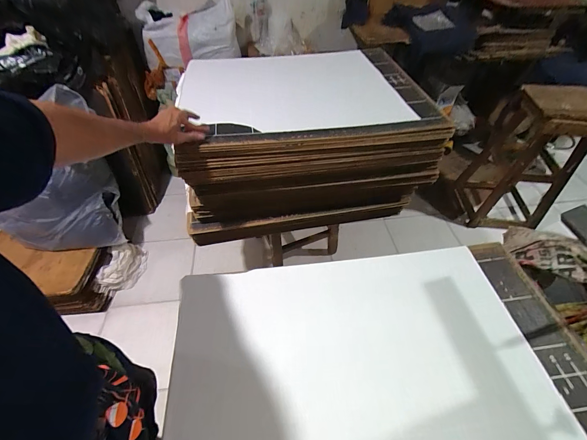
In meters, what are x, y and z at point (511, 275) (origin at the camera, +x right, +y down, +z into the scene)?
(0.519, 0.132, 0.637)

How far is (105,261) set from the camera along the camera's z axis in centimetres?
140.6

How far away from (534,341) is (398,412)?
0.32 m

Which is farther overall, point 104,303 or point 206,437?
point 104,303

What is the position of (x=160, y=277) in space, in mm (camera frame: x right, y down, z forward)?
(-753, 326, 1514)

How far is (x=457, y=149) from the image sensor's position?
2308mm

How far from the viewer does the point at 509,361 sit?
0.52 metres

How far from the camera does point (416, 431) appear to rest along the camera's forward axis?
1.508 feet

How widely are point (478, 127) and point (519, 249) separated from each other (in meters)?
2.11

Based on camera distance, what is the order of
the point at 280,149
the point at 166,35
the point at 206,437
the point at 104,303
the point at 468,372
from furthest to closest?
the point at 166,35
the point at 104,303
the point at 280,149
the point at 468,372
the point at 206,437

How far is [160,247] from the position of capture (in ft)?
5.33

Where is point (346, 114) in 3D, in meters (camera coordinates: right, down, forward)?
(0.261, -0.522, 1.315)

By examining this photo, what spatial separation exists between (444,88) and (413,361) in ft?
7.21

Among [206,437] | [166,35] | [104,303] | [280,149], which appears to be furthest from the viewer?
[166,35]

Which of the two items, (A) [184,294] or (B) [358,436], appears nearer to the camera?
(B) [358,436]

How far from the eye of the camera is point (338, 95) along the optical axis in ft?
4.00

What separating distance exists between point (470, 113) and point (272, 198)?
2.14 metres

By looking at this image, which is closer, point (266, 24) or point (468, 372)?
point (468, 372)

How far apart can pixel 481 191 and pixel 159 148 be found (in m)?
2.24

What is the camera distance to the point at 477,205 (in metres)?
1.88

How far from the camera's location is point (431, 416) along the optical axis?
1.540 ft

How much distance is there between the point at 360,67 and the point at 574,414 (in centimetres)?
113.8

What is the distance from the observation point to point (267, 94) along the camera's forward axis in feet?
4.12
